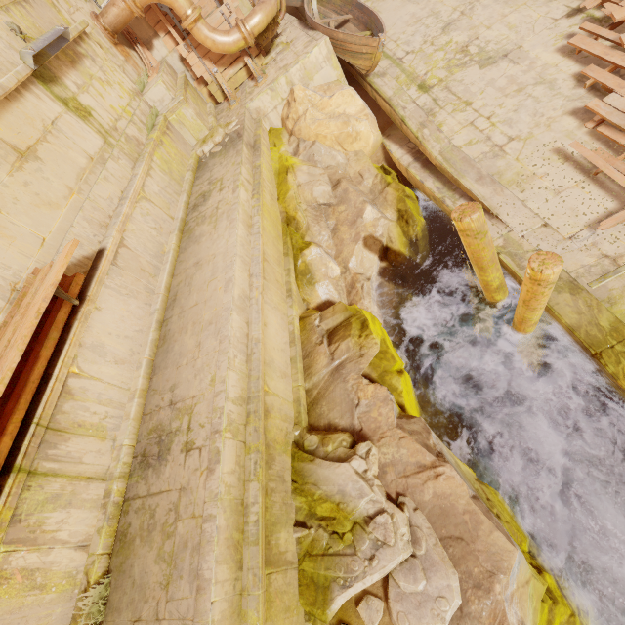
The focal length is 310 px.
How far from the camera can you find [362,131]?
8.41 metres

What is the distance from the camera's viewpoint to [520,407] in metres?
5.41

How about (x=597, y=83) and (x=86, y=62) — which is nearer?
(x=597, y=83)

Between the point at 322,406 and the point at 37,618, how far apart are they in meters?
3.71

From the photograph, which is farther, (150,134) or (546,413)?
(150,134)

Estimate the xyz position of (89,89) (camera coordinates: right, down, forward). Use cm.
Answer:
(-470, -470, 658)

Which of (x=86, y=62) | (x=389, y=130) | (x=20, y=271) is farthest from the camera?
(x=389, y=130)

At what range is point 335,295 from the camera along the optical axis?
6926 millimetres

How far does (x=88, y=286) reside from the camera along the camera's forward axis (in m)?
4.70

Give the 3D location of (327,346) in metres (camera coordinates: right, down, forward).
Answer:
(0.27, 0.59, 5.51)

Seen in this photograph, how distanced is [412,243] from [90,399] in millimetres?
6789

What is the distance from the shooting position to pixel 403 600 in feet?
10.7

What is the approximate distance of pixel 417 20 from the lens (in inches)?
350

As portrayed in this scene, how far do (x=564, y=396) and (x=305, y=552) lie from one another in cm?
475

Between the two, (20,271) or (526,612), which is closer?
(526,612)

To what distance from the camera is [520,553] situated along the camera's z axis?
10.7 ft

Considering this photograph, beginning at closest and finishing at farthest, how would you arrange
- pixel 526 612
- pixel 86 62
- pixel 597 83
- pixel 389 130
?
pixel 526 612 < pixel 597 83 < pixel 86 62 < pixel 389 130

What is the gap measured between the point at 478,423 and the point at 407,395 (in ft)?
4.89

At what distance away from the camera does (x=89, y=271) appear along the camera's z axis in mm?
4922

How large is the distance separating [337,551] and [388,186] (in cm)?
748

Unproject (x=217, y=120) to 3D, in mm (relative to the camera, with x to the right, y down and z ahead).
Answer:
(-2961, -5968, 9719)

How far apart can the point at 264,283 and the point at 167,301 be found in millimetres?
1846

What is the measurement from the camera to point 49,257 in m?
4.60
